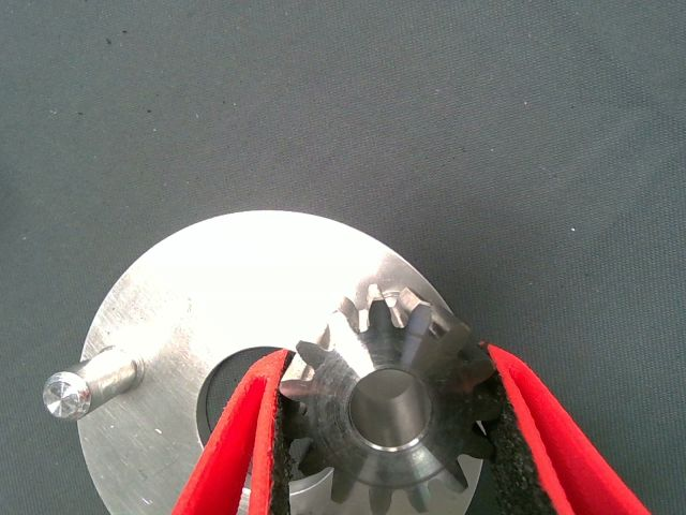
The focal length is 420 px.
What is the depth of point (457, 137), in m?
0.13
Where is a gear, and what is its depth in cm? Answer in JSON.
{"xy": [379, 435], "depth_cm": 7.4}
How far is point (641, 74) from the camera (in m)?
0.12
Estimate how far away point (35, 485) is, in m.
0.15
